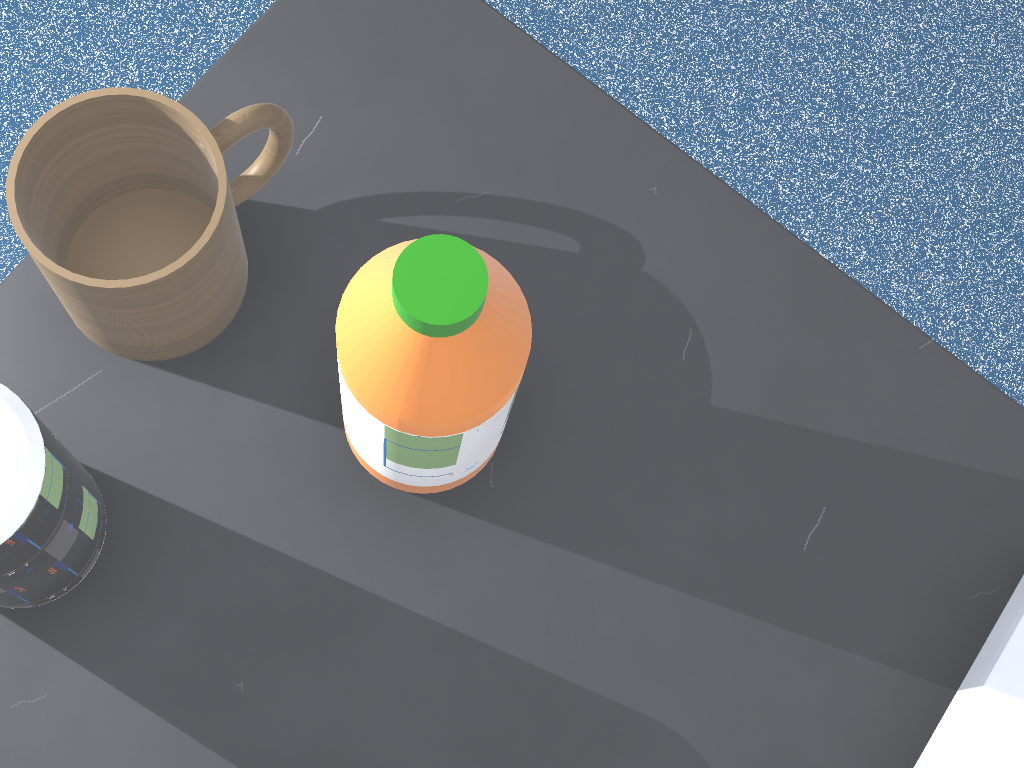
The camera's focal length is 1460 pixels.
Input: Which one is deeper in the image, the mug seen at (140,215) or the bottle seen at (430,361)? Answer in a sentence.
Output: Depth comparison of the bottle seen at (430,361) and the mug seen at (140,215): the farther is the mug.
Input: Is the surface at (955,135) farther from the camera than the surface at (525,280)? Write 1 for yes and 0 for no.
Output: 1
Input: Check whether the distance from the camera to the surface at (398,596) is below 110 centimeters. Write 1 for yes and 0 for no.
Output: 1
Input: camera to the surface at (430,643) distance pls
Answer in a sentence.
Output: Measured from the camera, the surface at (430,643) is 59.5 centimeters away.
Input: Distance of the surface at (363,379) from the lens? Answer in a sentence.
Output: The camera is separated from the surface at (363,379) by 49.3 centimeters.
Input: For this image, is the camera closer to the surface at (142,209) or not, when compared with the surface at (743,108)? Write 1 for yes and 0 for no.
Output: 1
